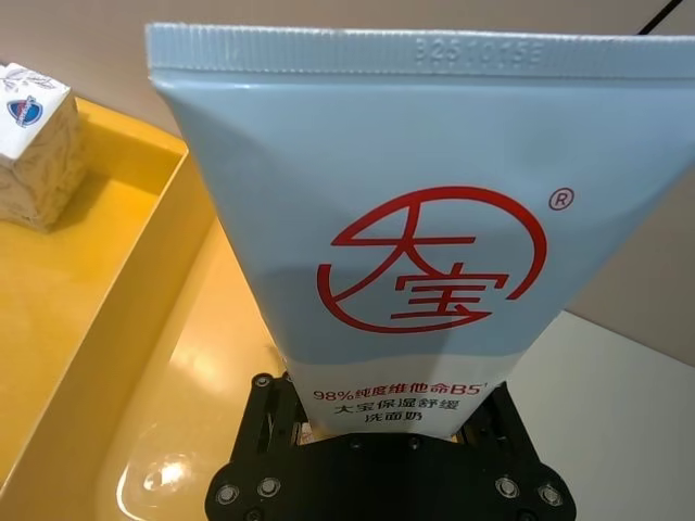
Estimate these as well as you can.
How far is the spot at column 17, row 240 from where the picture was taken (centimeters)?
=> Roughly 31.0 centimeters.
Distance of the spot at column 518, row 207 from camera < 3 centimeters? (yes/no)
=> no
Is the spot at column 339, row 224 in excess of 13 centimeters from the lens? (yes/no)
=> no
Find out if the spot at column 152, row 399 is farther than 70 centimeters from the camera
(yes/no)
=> no
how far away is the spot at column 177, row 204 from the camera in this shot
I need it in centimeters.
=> Roughly 26.0 centimeters.
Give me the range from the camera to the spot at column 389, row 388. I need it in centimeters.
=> I'd say 10.2 centimeters.
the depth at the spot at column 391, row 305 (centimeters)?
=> It's about 7.6 centimeters away.
